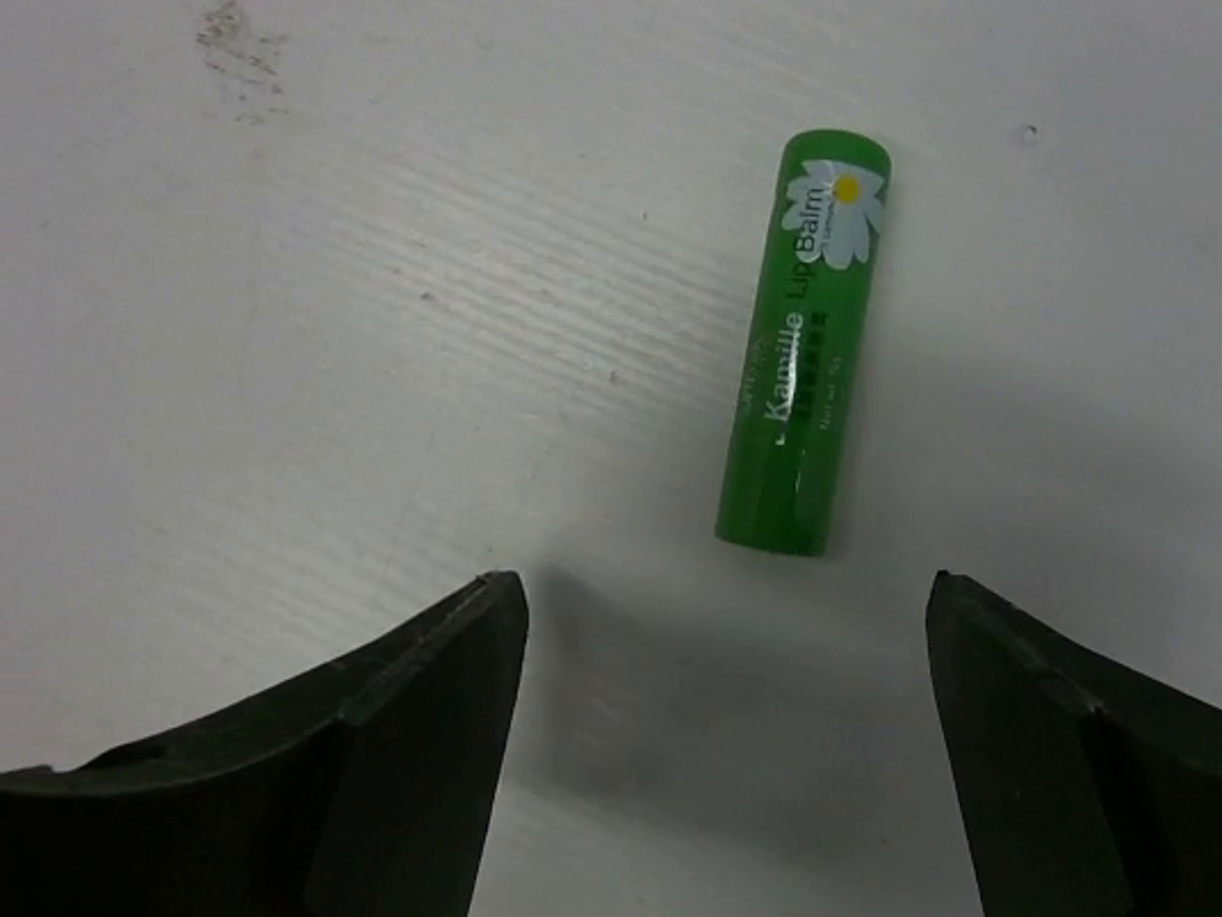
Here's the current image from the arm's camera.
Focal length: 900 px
Query: narrower than 1.1 inches, the green lip-balm tube?
Result: yep
Query: distance camera the green lip-balm tube
Measure in inches.
Result: approximately 5.8 inches
Query: How long is the green lip-balm tube at its longest point in inches?
Result: approximately 2.7 inches
